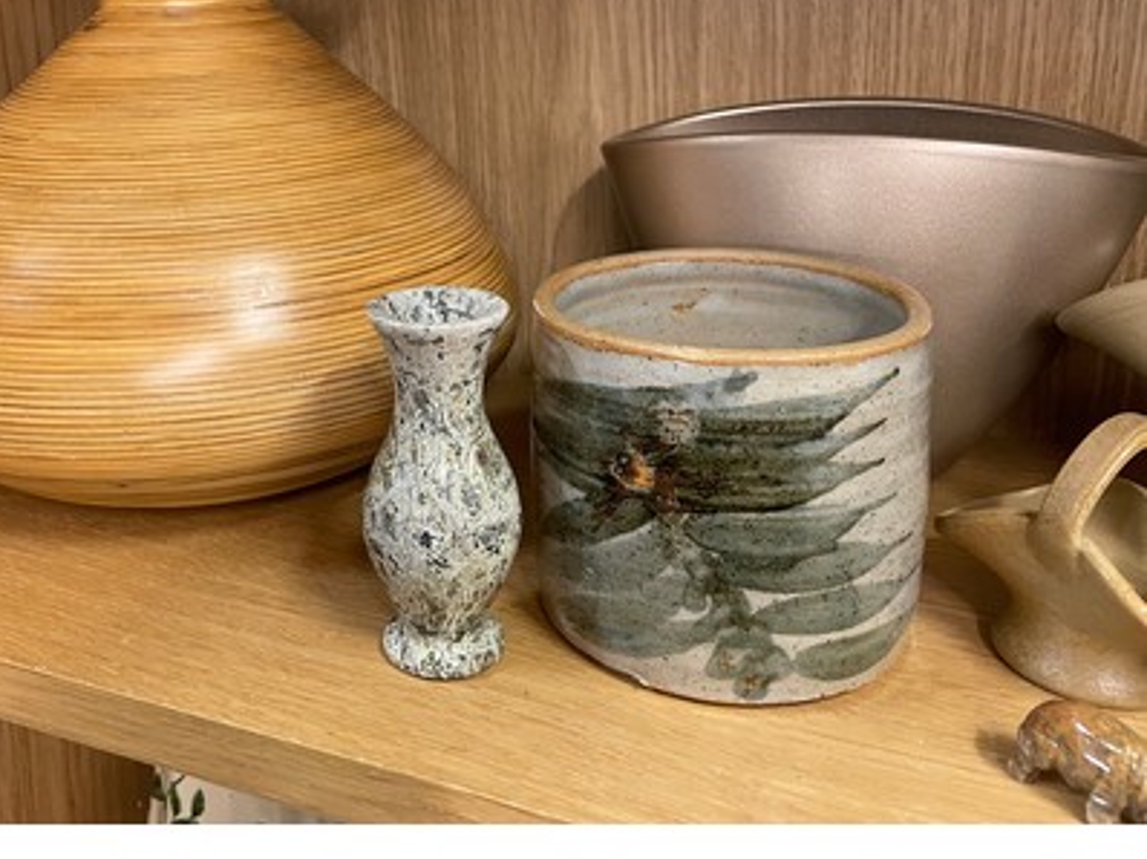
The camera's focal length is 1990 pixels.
- I'm wondering how far pixel (523, 632) is from the stoneware jar @ (730, 471).
- about 113mm
- Out of pixel (257, 145) and the stoneware jar @ (730, 471), which is closer in?
- the stoneware jar @ (730, 471)
- Does the gap between the lens and the large ribbed ceramic vase @ (168, 240) exceed 300mm? Reply YES or NO.
- YES
- i need the depth for the white pot with dark speckle @ (442, 482)
- about 657mm
